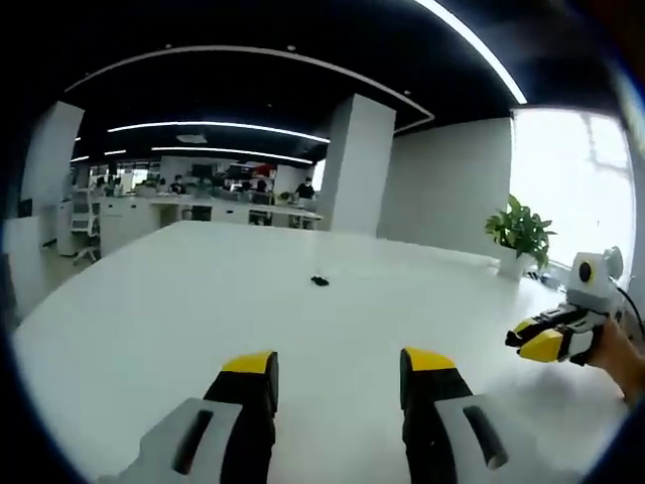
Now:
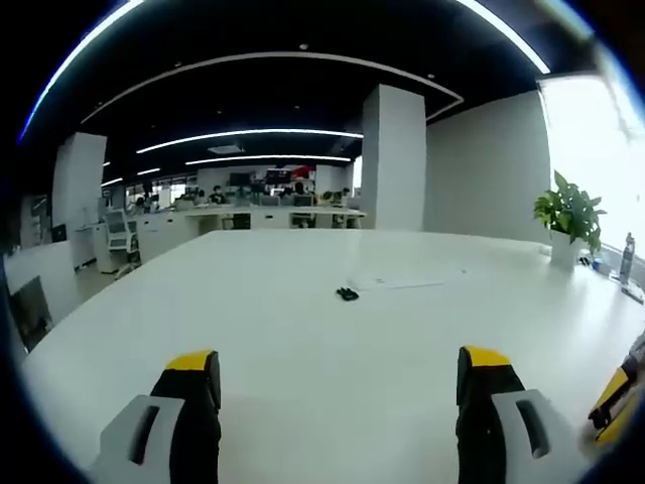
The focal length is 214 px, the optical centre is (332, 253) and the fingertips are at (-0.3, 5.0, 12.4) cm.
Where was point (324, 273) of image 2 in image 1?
[292, 269]
